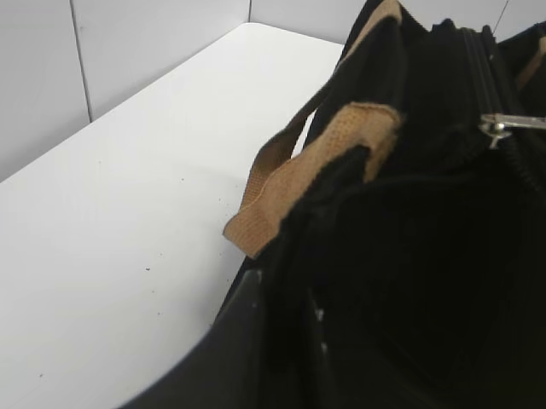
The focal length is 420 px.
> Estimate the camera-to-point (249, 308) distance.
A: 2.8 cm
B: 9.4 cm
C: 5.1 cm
B: 9.4 cm
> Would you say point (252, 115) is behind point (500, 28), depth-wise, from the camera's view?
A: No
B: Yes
A: No
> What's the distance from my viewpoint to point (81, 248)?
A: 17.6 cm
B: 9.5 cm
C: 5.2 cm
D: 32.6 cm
D: 32.6 cm
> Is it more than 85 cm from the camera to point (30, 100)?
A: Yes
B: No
B: No
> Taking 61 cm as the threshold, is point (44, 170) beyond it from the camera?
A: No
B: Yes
A: No
